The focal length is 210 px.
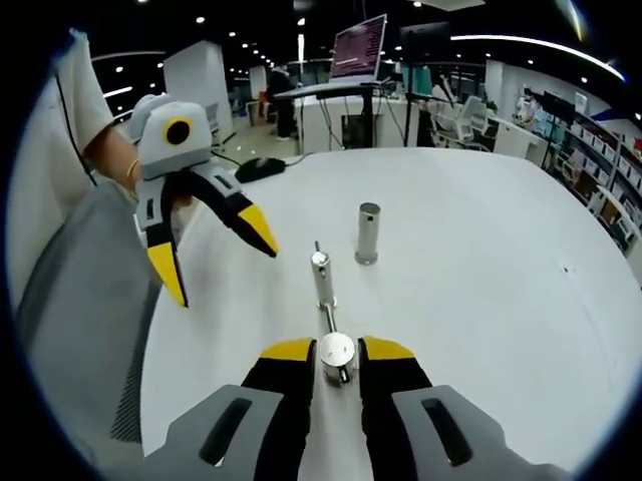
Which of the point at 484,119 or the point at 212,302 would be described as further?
the point at 484,119

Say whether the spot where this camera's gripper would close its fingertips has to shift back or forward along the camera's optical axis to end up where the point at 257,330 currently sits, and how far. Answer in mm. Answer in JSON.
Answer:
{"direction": "forward", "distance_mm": 51}

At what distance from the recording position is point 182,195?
0.184 meters

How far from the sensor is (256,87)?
13.285 ft

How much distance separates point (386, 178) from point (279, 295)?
291mm

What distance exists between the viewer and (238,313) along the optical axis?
0.189 metres

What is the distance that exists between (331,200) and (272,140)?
3.598 meters

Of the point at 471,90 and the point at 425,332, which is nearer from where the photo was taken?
the point at 425,332

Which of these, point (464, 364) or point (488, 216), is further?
point (488, 216)

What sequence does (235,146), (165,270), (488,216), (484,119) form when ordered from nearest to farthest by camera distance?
(165,270) < (488,216) < (484,119) < (235,146)

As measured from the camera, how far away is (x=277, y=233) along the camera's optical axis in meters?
0.276

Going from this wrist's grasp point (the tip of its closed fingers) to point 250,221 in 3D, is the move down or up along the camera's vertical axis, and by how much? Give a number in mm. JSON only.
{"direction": "up", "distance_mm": 81}

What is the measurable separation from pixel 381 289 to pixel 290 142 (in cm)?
339.2

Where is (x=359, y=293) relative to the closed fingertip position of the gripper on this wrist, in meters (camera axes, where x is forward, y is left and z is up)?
(0.077, -0.023, 0.015)

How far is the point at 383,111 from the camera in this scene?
1666mm

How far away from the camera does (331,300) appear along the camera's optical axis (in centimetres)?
18.4

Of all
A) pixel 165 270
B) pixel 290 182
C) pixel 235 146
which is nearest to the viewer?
pixel 165 270

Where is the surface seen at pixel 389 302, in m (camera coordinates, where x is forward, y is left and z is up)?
(0.192, -0.055, -0.054)

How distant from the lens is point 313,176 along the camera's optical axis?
398 mm

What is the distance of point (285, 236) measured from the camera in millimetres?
270

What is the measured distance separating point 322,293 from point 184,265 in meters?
0.207

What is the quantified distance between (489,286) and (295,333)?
21.3 cm

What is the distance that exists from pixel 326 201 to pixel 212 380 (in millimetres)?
283

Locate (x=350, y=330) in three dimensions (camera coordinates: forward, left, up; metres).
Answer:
(0.174, -0.017, -0.074)

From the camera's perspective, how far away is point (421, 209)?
0.299 m

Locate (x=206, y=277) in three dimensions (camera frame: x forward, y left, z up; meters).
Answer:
(0.225, 0.153, -0.039)

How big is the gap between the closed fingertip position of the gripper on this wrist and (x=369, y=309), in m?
0.070
